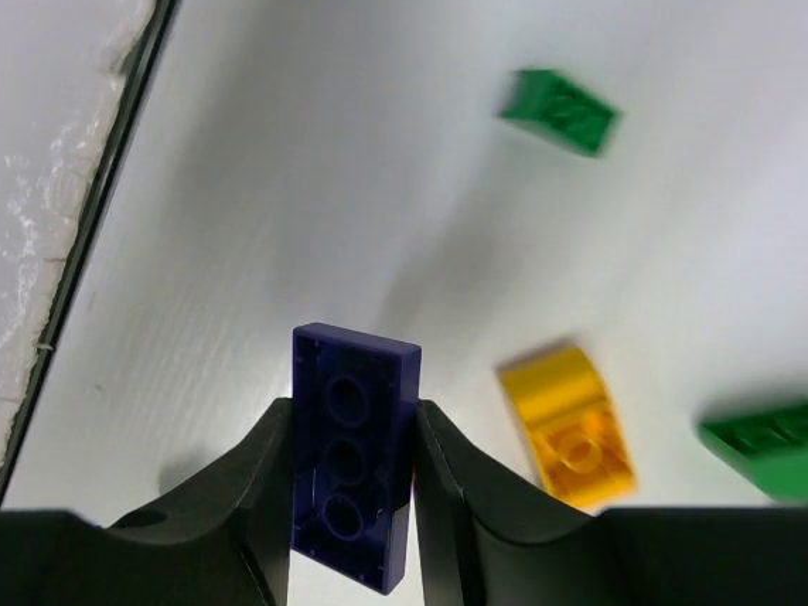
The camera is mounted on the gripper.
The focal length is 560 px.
I'd like the real length of the small green brick at pixel (551, 106), please. Use cm. -> It comes to about 3.3 cm.
Grasp planning: width of the small green brick at pixel (551, 106)? Use cm. -> About 1.7 cm, judging by the image.
